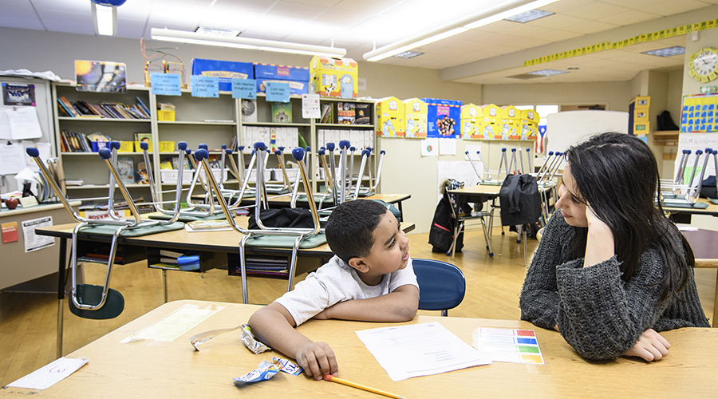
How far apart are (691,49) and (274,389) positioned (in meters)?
6.22

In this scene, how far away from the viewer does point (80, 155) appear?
177 inches

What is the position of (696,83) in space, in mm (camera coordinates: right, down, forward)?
(3802, -1306, 4754)

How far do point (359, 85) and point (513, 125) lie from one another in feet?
11.0

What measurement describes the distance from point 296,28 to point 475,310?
495 centimetres

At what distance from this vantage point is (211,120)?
488cm

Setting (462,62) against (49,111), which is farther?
(462,62)

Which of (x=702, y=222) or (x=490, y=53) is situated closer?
(x=702, y=222)

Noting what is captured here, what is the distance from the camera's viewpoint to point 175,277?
12.4 feet

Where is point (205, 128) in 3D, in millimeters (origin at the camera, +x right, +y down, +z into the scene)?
(-1805, -830, 4965)

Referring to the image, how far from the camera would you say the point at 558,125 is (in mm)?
6109

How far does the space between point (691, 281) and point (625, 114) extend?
5373 mm

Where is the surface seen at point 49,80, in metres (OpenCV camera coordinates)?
(-2.96, -1.13, 4.04)

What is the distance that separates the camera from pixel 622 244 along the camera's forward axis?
2.72ft

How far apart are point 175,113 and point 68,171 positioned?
1253mm

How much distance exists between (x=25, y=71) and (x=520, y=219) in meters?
4.80

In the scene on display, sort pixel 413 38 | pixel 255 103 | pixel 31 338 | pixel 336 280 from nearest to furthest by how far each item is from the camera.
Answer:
1. pixel 336 280
2. pixel 31 338
3. pixel 255 103
4. pixel 413 38

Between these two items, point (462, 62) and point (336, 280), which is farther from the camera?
point (462, 62)

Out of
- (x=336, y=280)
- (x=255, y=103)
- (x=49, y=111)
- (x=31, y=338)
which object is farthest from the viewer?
(x=255, y=103)

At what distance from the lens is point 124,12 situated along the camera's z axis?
5.34 meters

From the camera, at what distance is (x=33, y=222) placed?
2.87m

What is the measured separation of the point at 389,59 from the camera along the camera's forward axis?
8.20 m

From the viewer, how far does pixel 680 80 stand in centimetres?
791
